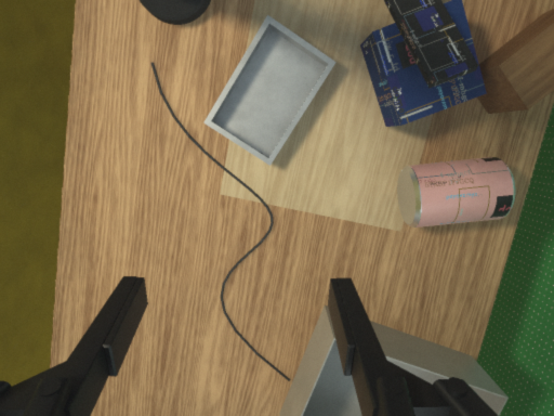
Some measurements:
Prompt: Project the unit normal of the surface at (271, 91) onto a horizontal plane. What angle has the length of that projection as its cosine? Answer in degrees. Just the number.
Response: 90

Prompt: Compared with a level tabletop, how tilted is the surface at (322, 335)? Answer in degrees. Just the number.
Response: 90

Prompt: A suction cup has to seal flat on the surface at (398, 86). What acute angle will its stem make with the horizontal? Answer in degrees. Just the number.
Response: 90

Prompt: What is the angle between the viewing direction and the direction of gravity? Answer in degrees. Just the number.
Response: 11

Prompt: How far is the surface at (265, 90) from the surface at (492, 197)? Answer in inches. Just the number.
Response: 11.3

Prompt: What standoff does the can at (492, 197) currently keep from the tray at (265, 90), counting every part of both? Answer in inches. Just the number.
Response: 5.3

